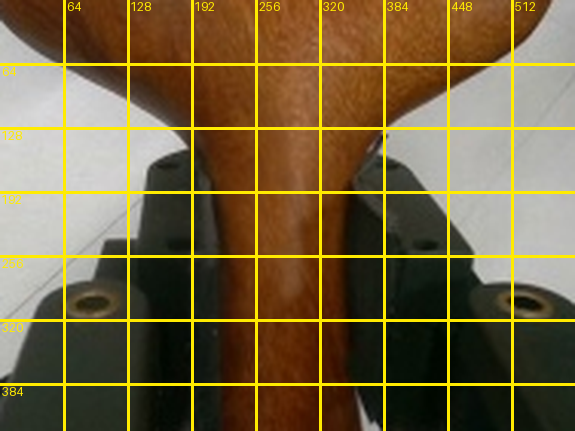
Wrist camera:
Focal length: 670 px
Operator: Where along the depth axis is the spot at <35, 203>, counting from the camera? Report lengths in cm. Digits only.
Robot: 22.1
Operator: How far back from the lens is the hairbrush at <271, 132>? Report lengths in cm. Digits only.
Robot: 8.6
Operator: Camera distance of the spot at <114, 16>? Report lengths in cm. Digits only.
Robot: 8.2
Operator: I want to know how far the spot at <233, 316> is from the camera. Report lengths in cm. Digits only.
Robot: 8.7
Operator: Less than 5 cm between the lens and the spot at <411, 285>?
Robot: no
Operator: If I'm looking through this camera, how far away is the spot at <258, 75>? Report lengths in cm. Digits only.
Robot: 8.5
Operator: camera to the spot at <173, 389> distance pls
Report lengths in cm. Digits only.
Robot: 8.1
